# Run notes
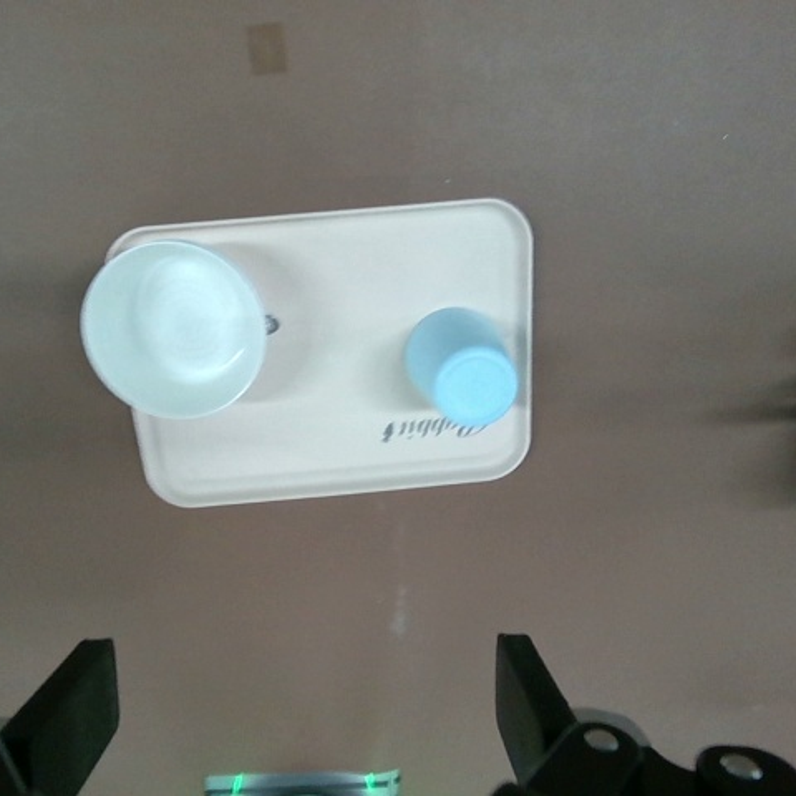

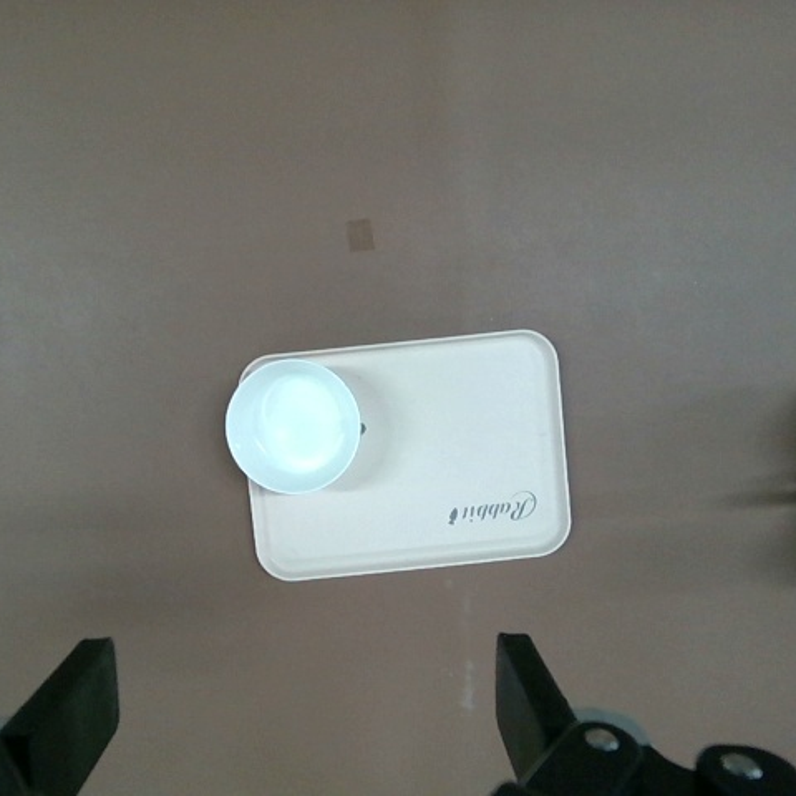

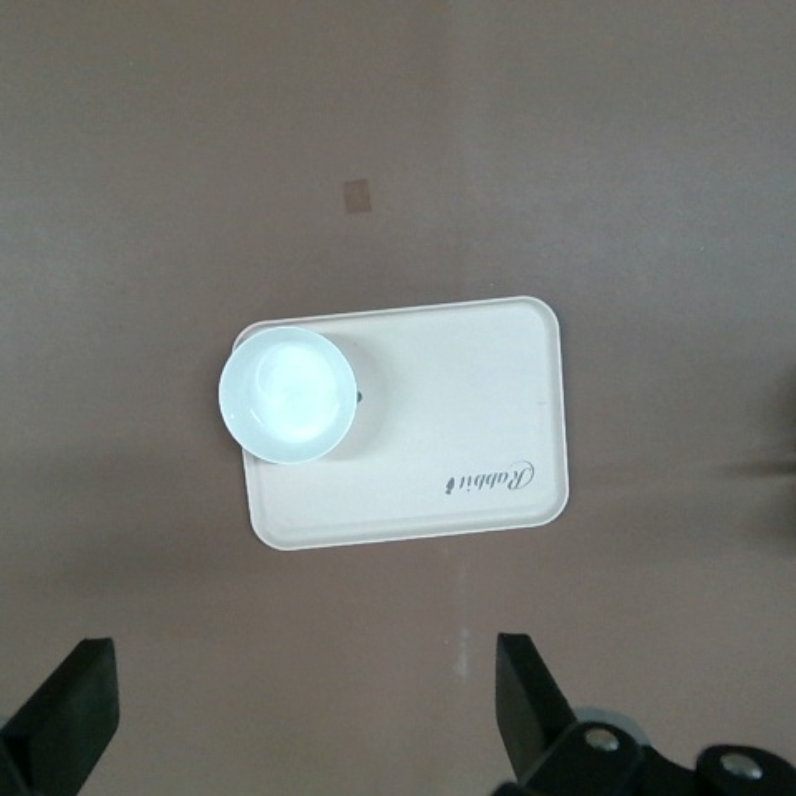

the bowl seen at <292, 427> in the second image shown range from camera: 607 millimetres
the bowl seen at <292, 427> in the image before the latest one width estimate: 120 millimetres
